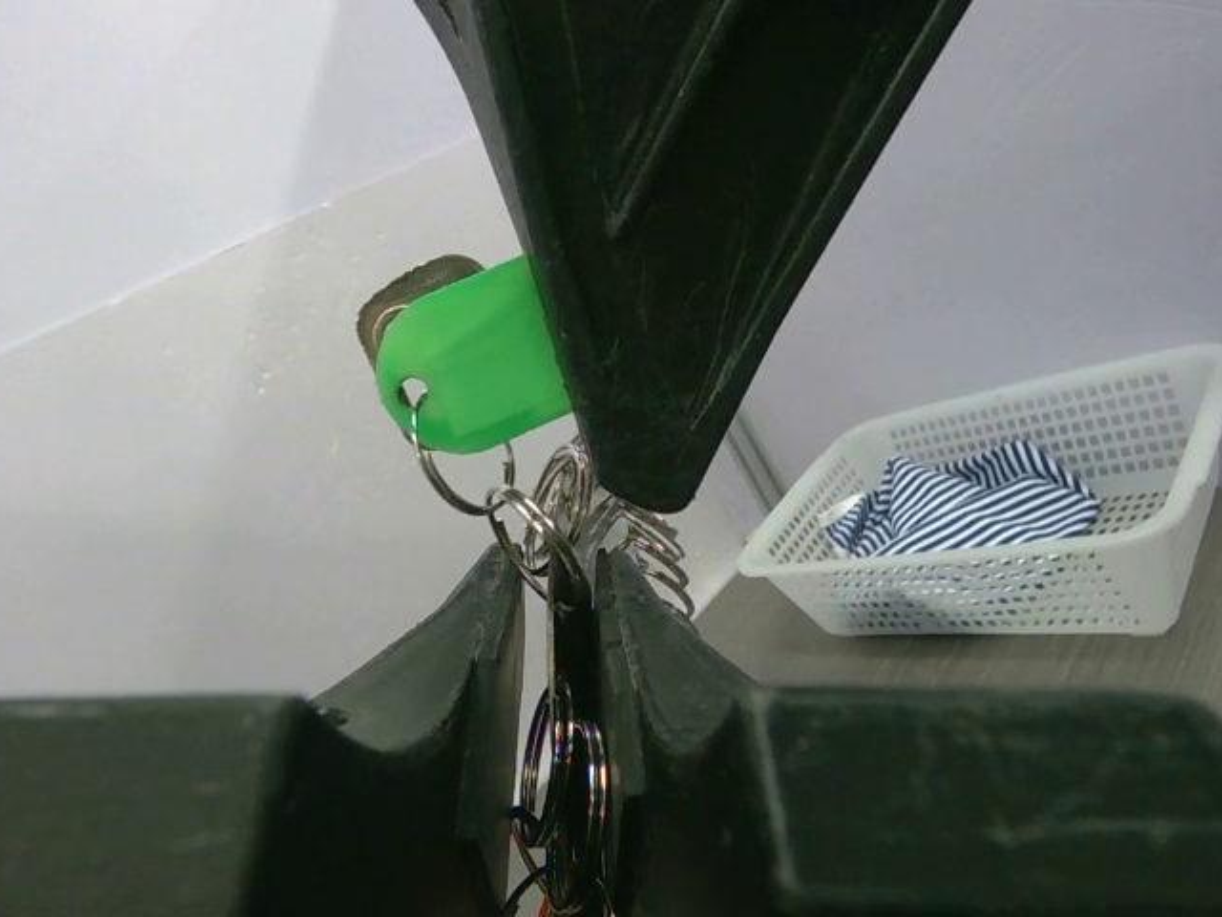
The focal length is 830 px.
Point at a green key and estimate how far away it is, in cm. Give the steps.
Position in the image: (466, 342)
Edges: (380, 394), (548, 338)
Apparent size = √((548 - 380)² + (394 - 338)²) = 177 px
True size ≈ 2.3 cm
Depth = focal length · true size / apparent size = 830 · 2.3 / 177 = 10.8 cm
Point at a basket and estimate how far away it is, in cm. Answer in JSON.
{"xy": [1125, 419], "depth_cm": 68.0}
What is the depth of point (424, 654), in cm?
9.2
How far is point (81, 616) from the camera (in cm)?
64.2
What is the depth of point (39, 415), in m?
0.642
